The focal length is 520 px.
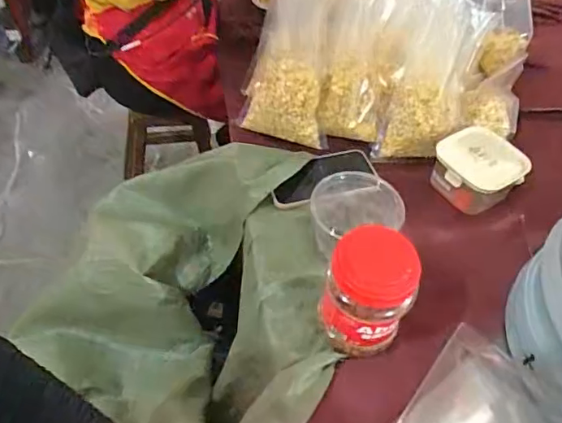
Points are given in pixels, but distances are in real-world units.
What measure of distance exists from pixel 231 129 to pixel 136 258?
0.251m

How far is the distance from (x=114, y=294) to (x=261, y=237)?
0.239m

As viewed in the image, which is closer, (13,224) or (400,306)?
(400,306)

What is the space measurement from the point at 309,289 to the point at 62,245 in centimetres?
96.8

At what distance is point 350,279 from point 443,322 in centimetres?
18.8

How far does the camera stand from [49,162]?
1519mm

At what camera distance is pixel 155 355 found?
74.6 centimetres

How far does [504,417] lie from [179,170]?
0.539 meters

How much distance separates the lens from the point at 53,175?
58.75 inches

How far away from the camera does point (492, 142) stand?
73.5 centimetres

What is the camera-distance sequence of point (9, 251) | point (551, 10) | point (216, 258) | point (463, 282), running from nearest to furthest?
point (463, 282) < point (216, 258) < point (551, 10) < point (9, 251)

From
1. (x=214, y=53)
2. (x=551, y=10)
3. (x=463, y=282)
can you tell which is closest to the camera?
(x=463, y=282)

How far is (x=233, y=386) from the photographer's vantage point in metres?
0.645

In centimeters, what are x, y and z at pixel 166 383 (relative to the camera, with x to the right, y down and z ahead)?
(-16.2, 24.3, 73.0)

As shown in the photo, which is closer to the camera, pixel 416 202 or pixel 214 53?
pixel 416 202

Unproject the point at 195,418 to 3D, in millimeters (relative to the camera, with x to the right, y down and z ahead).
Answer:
(-99, 240, 598)

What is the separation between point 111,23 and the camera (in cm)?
89.6

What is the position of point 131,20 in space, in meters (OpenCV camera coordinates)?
(-0.251, -0.321, 0.869)

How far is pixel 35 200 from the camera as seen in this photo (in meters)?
1.432

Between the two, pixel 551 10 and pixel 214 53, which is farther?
pixel 551 10

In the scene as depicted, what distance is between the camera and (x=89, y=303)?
2.459ft

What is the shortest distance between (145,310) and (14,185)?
945mm

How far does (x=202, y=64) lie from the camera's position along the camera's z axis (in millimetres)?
956
